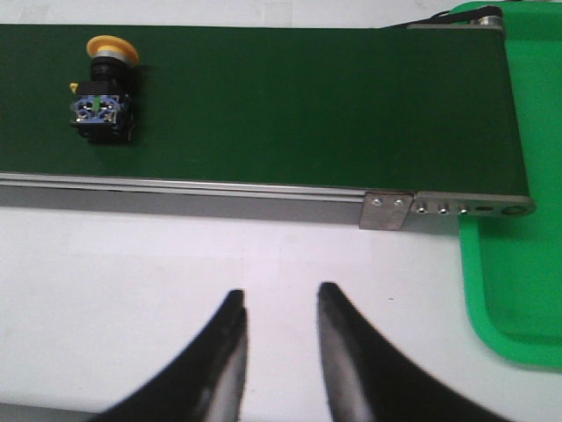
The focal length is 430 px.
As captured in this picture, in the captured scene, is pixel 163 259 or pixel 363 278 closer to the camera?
pixel 363 278

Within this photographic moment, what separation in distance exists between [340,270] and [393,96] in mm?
144

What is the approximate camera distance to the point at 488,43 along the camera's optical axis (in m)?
0.346

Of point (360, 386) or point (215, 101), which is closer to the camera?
point (360, 386)

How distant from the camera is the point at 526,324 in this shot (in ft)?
1.051

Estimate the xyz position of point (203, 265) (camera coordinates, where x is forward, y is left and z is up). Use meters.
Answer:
(0.366, 0.069, -0.054)

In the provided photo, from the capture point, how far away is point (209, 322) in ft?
0.306

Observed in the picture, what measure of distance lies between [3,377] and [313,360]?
240 mm

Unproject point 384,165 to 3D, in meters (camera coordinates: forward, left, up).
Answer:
(0.310, -0.072, 0.026)

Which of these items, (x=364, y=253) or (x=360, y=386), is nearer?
(x=360, y=386)

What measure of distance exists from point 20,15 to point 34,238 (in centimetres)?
28.4

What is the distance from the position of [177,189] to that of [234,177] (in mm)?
47

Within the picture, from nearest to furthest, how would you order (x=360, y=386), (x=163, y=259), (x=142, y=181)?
(x=360, y=386) → (x=142, y=181) → (x=163, y=259)

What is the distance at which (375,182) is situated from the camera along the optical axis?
0.306 metres

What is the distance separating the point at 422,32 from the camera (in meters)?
0.354

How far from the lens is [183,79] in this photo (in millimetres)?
354

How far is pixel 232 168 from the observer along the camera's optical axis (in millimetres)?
319

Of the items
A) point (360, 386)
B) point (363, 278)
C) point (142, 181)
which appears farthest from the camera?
point (363, 278)

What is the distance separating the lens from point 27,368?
1.101 feet

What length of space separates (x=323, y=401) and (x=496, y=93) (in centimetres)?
26.2

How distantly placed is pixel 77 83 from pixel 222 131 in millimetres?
114

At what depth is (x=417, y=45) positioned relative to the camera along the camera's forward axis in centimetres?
35.0

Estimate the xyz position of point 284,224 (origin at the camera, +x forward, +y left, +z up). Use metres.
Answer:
(0.373, 0.000, -0.020)
